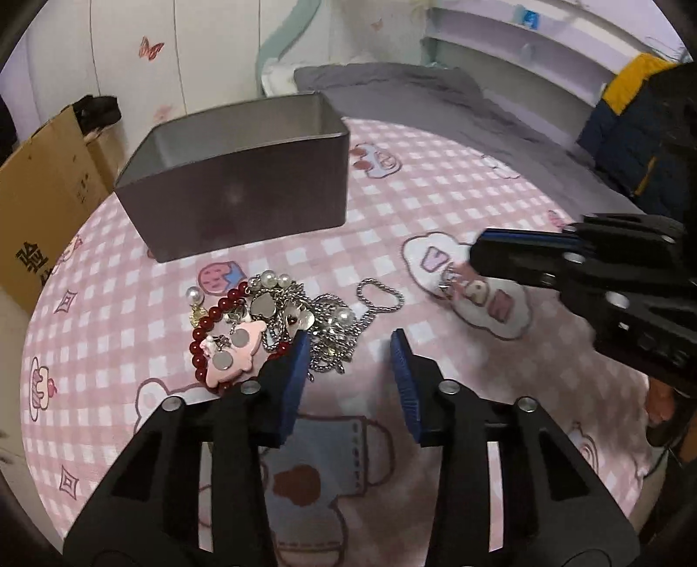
nearest pick (the spot at pixel (x=304, y=192), the spot at pixel (x=392, y=478)) = the spot at pixel (x=392, y=478)
the spot at pixel (x=142, y=419)/the spot at pixel (x=428, y=56) closer to camera = the spot at pixel (x=142, y=419)
camera range to the spot at pixel (x=270, y=235) = 16.9 cm
the spot at pixel (x=379, y=84) camera distance = 99.3 cm
the spot at pixel (x=155, y=383) distance to camera = 10.6 cm
